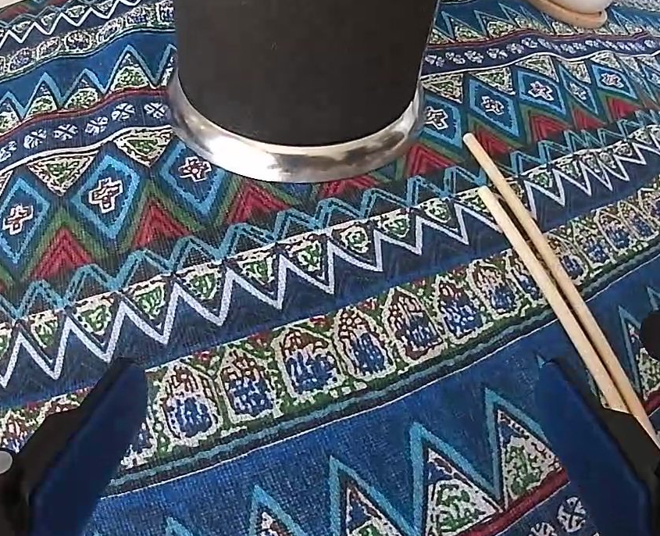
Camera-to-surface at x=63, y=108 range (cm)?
approximately 18.7 cm
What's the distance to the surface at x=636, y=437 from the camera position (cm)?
approximately 7.4 cm
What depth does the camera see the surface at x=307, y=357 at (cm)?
approximately 14.2 cm
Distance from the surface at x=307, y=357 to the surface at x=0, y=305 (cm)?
approximately 10.6 cm
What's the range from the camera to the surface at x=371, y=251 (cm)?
approximately 16.5 cm
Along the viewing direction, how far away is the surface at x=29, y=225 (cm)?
approximately 15.3 cm
